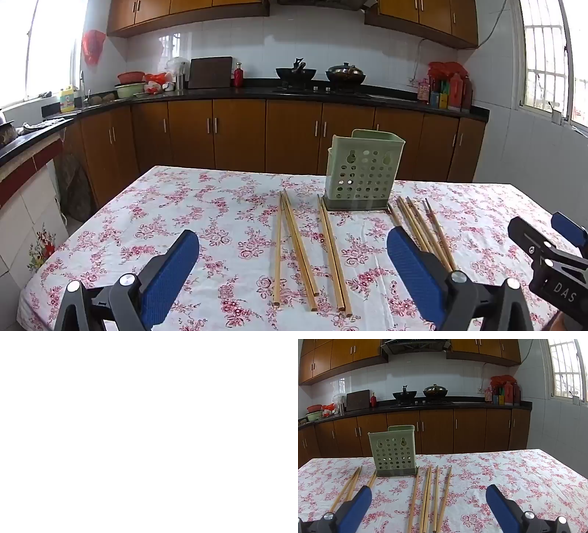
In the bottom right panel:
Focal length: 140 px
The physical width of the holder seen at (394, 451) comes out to 0.13m.
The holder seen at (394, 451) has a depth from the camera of 0.39m.
